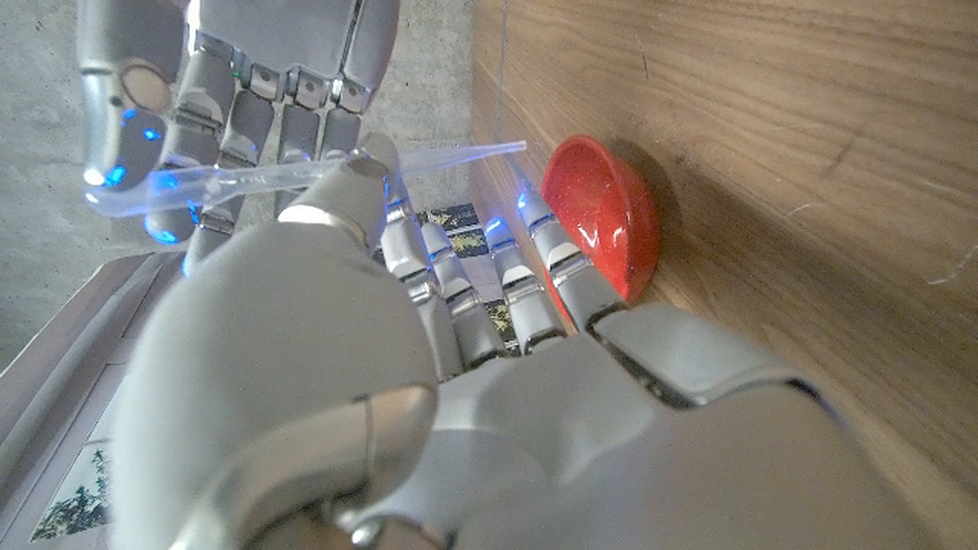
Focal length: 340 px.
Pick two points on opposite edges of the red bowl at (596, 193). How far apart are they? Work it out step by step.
Physical size ≈ 13.0 cm
Edge pixels: (556, 150), (655, 263)
Apparent size = √((655 − 556)² + (263 − 150)²) = 150 px
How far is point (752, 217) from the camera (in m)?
0.205
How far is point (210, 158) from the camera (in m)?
0.158
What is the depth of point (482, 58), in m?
0.703
